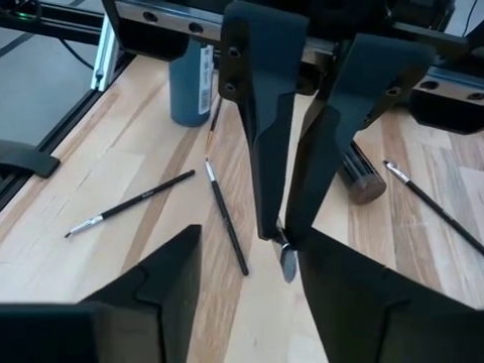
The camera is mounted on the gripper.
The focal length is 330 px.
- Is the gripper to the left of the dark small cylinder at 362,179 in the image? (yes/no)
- yes
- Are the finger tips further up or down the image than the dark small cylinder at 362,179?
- down
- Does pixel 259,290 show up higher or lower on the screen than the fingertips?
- lower
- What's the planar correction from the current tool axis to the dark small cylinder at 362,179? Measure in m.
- 0.128 m right, then 0.055 m down
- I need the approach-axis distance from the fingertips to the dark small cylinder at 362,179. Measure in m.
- 0.206 m
